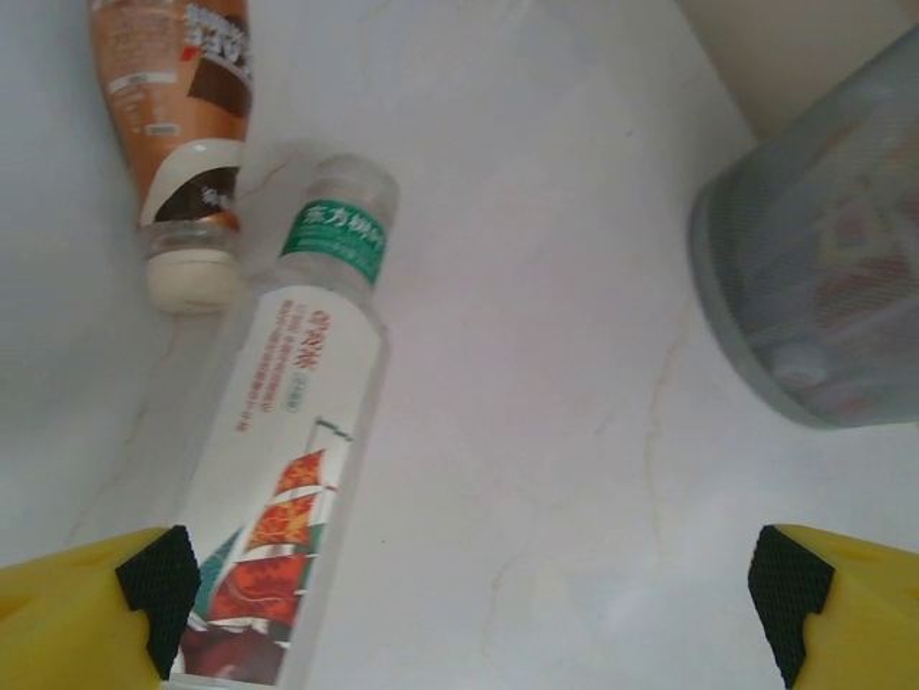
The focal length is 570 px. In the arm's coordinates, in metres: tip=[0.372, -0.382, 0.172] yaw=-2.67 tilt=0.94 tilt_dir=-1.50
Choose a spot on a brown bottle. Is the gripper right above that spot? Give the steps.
Brown bottle: pixel (170, 108)
Going straight down, the gripper lands at: (329, 564)
Error right in the image ≈ -0.070 m
Error up in the image ≈ 0.156 m
Image right, in the arm's axes = (cos(yaw), sin(yaw)) = (cos(-2.67), sin(-2.67)) = (-0.891, -0.454)
Image up, in the arm's axes = (-sin(yaw), cos(yaw)) = (0.454, -0.891)
Move = error right · image right + error up · image up = -0.070 · (-0.891, -0.454) + 0.156 · (0.454, -0.891) = (0.133, -0.107) m
Target = tip + move = (0.372, -0.382) + (0.133, -0.107) = (0.505, -0.489) m
Length of the move = √(0.133² + (-0.107)²) = 0.171 m
Lined up (within 0.02 m)? 0.171 ≥ 0.02, so no
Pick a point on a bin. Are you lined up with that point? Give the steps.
Bin: pixel (826, 273)
Going straight down, the gripper lands at: (329, 564)
Error right in the image ≈ 0.258 m
Error up in the image ≈ 0.150 m
Image right, in the arm's axes = (cos(yaw), sin(yaw)) = (cos(-2.67), sin(-2.67)) = (-0.891, -0.454)
Image up, in the arm's axes = (-sin(yaw), cos(yaw)) = (0.454, -0.891)
Move = error right · image right + error up · image up = 0.258 · (-0.891, -0.454) + 0.150 · (0.454, -0.891) = (-0.162, -0.251) m
Target = tip + move = (0.372, -0.382) + (-0.162, -0.251) = (0.210, -0.633) m
Length of the move = √((-0.162)² + (-0.251)²) = 0.299 m
Lined up (within 0.02 m)? 0.299 ≥ 0.02, so no
